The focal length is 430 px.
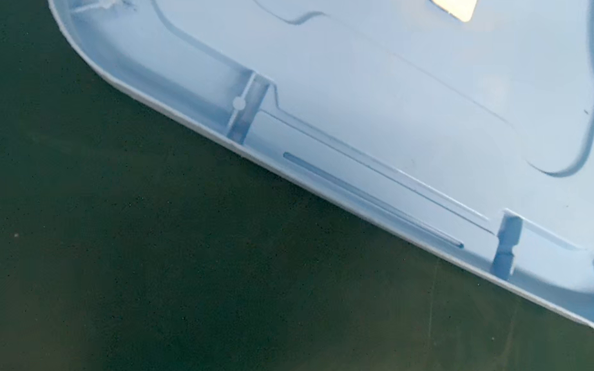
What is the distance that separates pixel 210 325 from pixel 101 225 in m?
0.04

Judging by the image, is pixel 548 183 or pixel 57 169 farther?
pixel 548 183

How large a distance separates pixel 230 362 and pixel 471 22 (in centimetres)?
14.2

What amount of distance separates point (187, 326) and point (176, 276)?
0.01 metres

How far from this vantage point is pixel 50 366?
129 millimetres

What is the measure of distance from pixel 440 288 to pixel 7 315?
0.434 ft

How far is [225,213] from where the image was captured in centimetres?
14.1

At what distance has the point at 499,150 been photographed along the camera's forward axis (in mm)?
157

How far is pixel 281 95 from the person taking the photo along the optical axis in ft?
0.47

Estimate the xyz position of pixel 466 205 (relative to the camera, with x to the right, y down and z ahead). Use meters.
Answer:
(0.062, 0.007, 0.152)

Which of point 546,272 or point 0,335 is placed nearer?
point 0,335

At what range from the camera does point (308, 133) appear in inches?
5.64

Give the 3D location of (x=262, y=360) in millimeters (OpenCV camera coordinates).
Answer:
(-10, 51, 139)

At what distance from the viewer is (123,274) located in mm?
134

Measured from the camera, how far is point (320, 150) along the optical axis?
144mm

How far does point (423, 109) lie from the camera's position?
15.3cm

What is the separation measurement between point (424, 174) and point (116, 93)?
10.4 centimetres

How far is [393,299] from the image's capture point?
14.8 cm

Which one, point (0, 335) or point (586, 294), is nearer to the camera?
point (0, 335)

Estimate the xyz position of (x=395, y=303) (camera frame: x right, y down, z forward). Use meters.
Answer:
(0.035, 0.038, 0.148)

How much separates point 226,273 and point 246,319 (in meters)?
0.01
